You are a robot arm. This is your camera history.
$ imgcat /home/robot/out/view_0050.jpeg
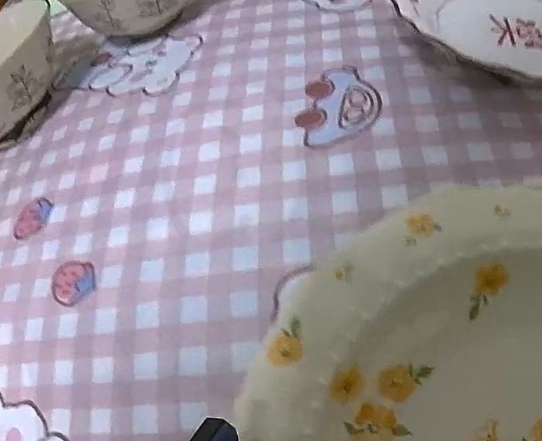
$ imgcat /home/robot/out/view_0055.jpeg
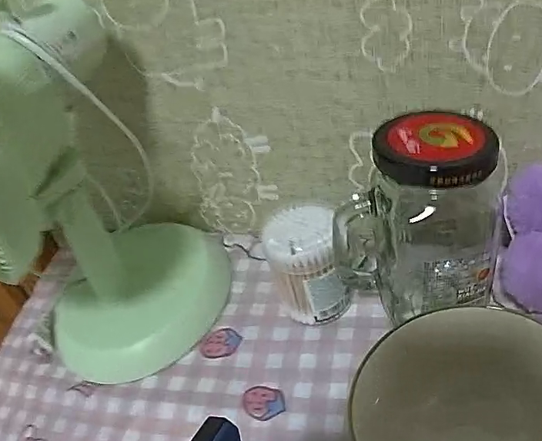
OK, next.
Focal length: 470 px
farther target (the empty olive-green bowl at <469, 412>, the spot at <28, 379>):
the spot at <28, 379>
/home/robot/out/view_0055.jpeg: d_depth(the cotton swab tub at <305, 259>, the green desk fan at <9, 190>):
0.094 metres
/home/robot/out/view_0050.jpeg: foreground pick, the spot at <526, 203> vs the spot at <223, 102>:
the spot at <526, 203>
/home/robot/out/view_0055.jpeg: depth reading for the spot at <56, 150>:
0.310 metres
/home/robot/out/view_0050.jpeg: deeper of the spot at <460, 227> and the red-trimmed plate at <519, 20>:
the red-trimmed plate at <519, 20>
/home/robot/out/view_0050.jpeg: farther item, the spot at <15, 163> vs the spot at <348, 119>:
the spot at <15, 163>
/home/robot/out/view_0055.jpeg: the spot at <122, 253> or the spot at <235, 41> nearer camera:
the spot at <235, 41>
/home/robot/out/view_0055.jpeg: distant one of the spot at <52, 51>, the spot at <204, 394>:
the spot at <204, 394>
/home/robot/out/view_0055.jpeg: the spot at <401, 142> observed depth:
0.253 metres
